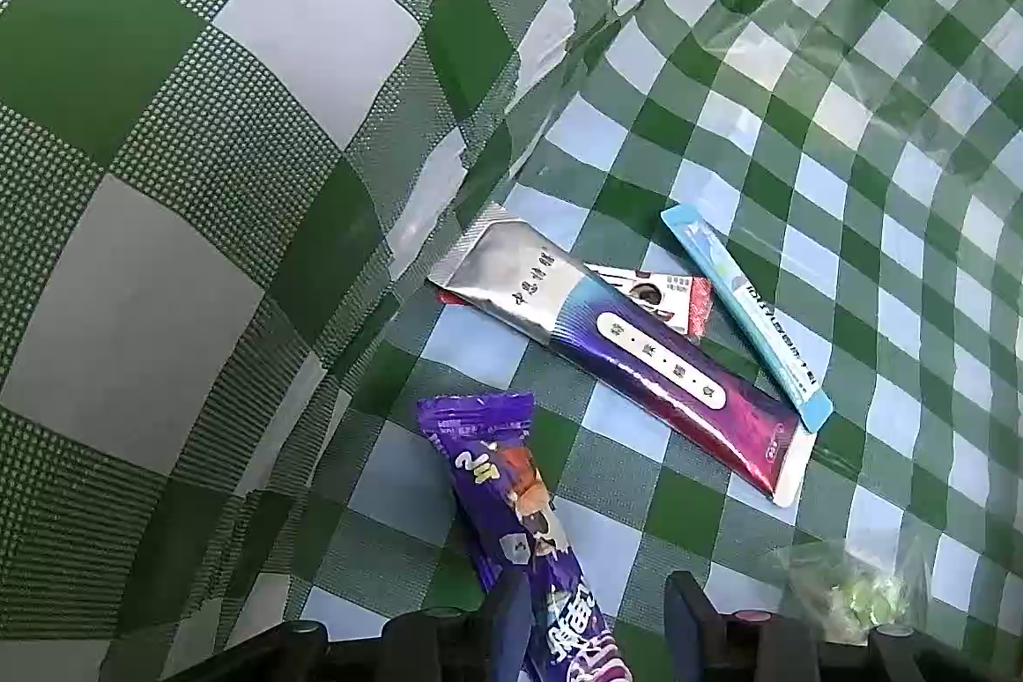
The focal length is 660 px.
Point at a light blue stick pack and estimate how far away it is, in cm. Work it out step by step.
Position in the image: (746, 313)
Endpoints: (677, 206), (826, 421)
Apparent span = √((826 − 677)² + (421 − 206)²) = 262 px
Actual span ≈ 11.1 cm
Depth = focal length × actual span / apparent span = 660 × 11.1 / 262 = 28.0 cm
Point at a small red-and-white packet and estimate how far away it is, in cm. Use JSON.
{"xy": [663, 300], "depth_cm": 25.3}
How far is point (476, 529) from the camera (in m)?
0.187
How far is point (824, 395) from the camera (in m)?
0.273
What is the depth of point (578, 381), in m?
0.236
